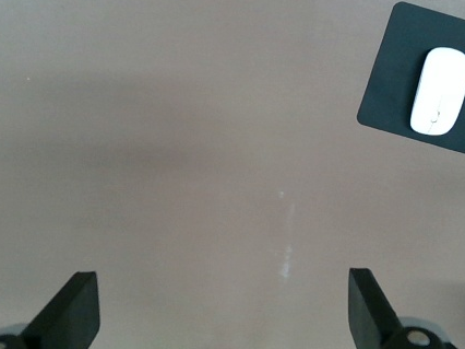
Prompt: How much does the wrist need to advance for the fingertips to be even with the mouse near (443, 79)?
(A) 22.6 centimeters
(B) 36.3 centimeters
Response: B

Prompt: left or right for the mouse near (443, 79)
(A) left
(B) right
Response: B

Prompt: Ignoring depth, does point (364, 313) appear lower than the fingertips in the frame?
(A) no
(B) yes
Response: B

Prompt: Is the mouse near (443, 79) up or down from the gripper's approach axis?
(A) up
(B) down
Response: A

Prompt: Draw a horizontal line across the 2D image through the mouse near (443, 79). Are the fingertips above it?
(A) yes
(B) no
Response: B

